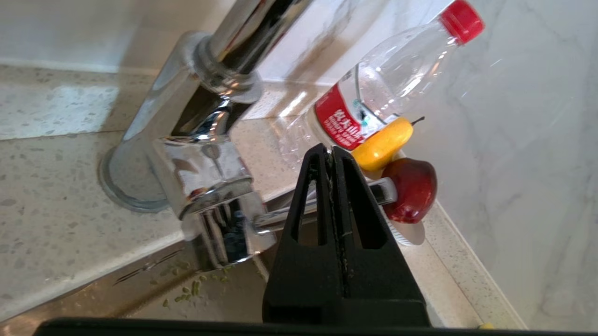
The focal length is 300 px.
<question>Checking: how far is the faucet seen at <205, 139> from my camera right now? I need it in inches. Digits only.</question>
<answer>6</answer>
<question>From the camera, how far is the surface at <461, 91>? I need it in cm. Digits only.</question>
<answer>42</answer>
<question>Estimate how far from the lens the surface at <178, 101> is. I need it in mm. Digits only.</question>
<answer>146</answer>
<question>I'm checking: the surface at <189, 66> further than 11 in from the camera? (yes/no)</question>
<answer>No</answer>
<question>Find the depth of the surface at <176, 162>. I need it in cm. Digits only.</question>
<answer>15</answer>
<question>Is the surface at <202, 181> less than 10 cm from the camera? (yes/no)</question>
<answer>No</answer>
